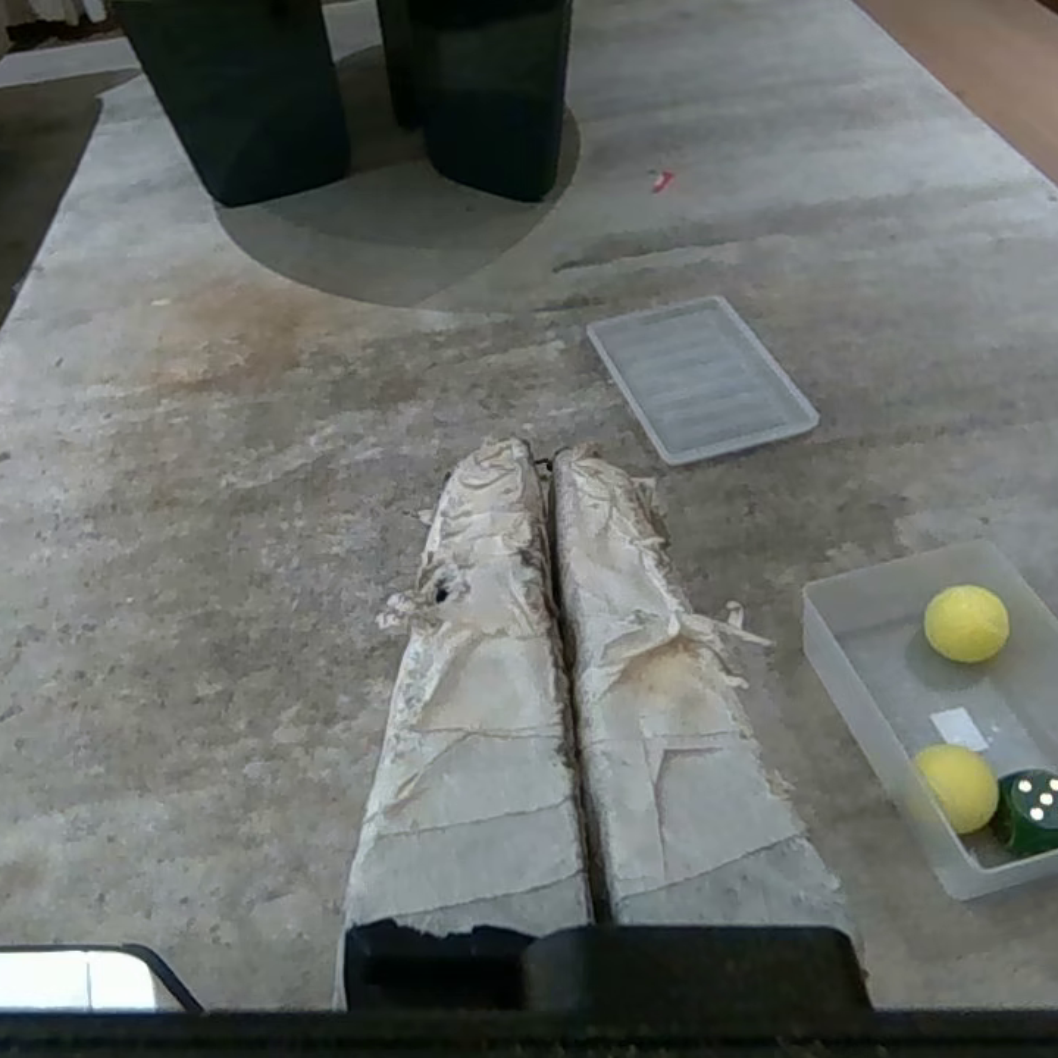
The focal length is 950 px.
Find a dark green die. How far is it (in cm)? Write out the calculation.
Pixel: (1039, 810)
Edges: (1024, 770), (1047, 852)
Apparent size = √((1047 - 1024)² + (852 - 770)²) = 85 px
Actual size ≈ 5.8 cm
Distance = focal length · actual size / apparent size = 950 · 5.8 / 85 = 64.8 cm
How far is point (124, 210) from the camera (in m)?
1.59
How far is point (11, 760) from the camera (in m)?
0.87
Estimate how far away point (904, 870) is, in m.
0.71
